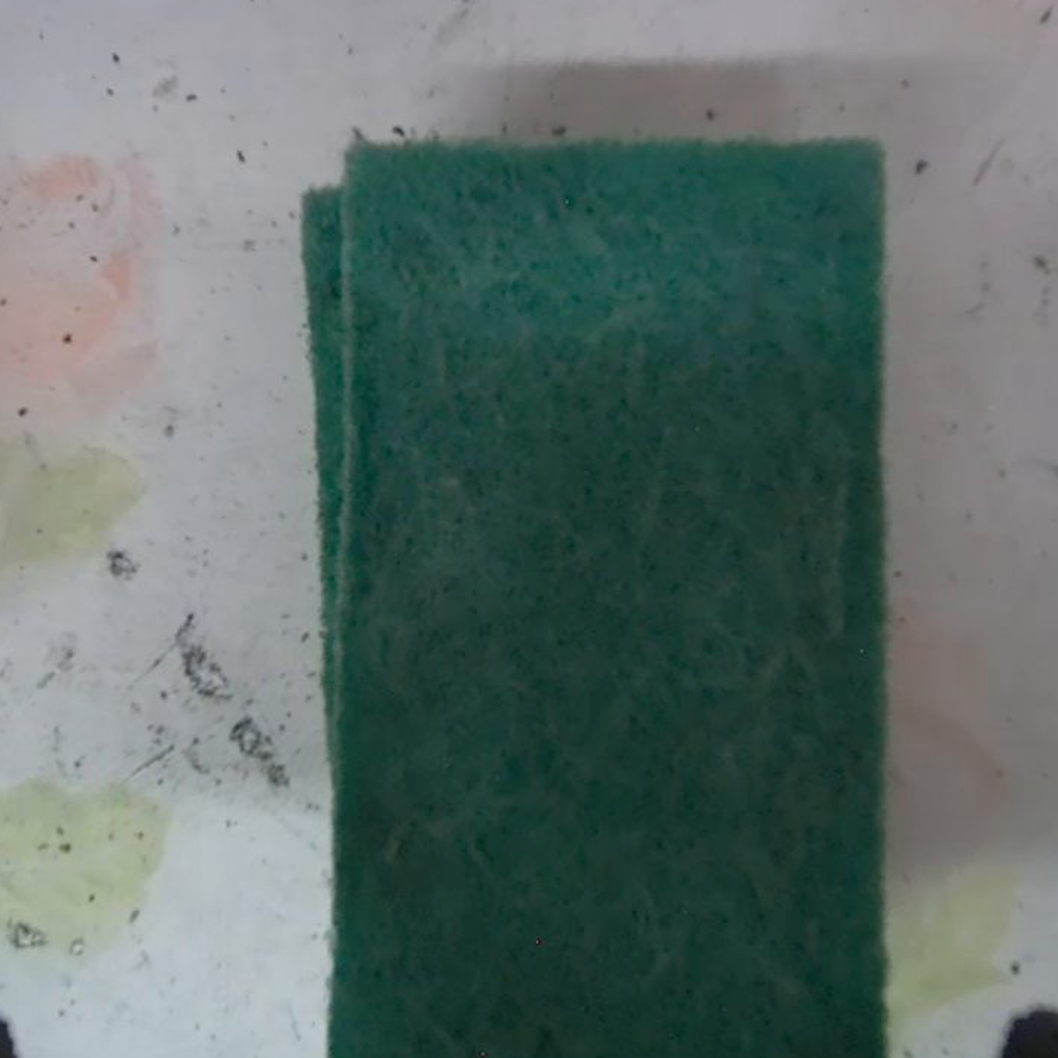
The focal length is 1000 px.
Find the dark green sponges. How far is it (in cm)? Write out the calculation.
Position in the image: (607, 636)
Opposite edges: (324, 641), (884, 640)
Span in the image = sqrt((884 - 324)^2 + (641 - 640)^2) = 560 px
True span: about 7.3 cm
Distance from the camera = focal length * true span / span in the image = 1000 * 7.3 / 560 = 13.0 cm
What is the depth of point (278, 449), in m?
0.172
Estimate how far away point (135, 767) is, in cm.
17.3
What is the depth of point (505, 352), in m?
0.132
